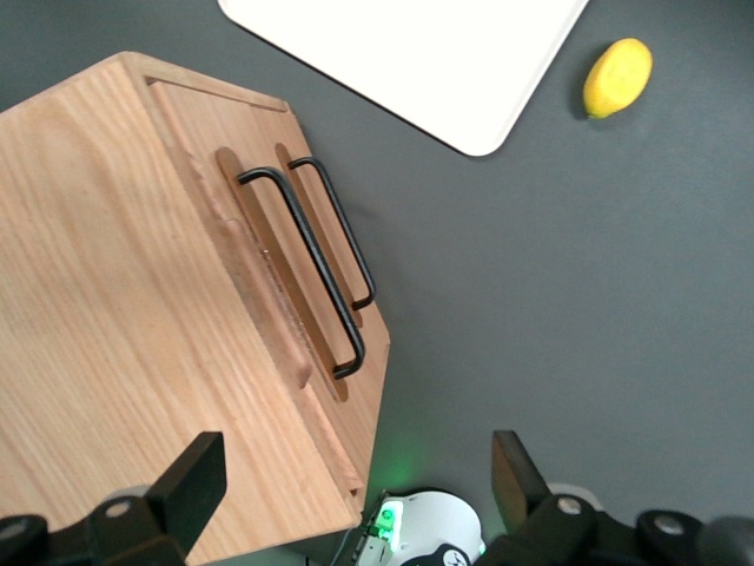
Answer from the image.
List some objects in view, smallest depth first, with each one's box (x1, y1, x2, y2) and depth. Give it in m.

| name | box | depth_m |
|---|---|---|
| wooden cabinet | [0, 53, 389, 562] | 0.284 |
| yellow lemon | [583, 38, 653, 119] | 0.479 |
| white board | [218, 0, 588, 156] | 0.526 |

